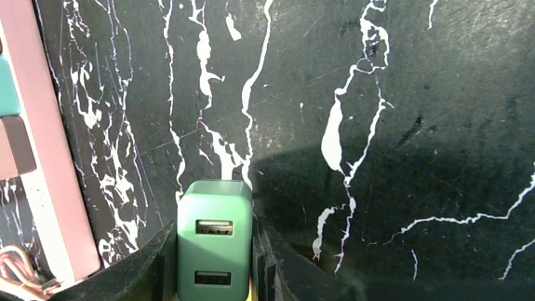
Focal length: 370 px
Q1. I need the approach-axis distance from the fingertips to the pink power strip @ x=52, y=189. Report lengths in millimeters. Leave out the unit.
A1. 91

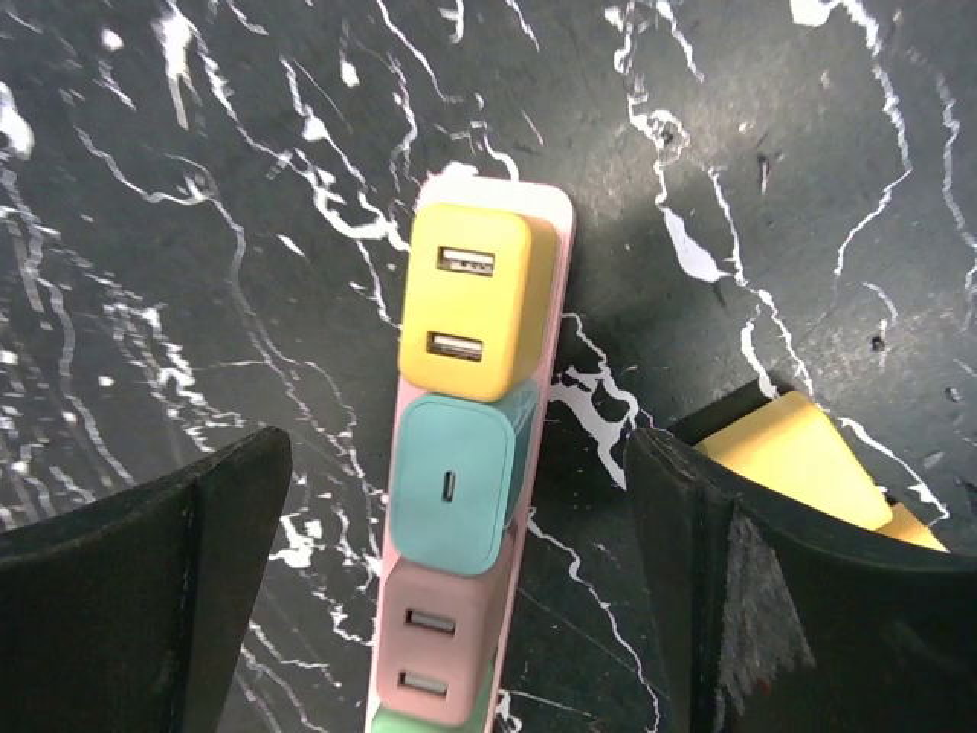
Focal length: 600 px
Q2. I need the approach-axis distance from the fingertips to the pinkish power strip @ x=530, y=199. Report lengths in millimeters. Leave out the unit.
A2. 75

